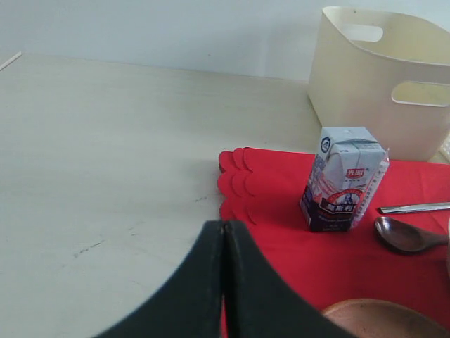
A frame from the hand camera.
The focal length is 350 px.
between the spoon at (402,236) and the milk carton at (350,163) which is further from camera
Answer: the spoon
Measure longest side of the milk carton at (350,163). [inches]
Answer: 4.2 in
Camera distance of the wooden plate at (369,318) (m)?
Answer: 0.276 m
